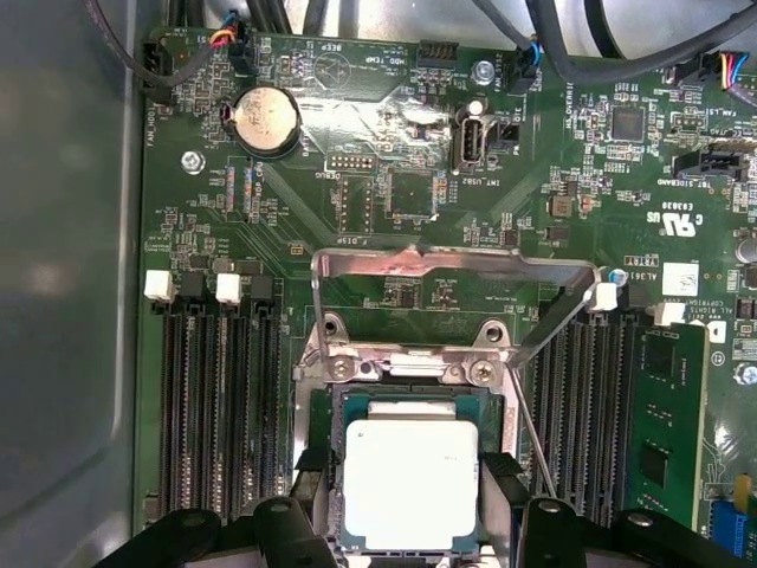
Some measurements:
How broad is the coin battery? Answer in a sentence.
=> To grasp the coin battery, the gripper must open about 2.2 cm.
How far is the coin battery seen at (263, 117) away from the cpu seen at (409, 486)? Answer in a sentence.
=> Taking depth into account, the coin battery and the cpu are 12.6 cm apart.
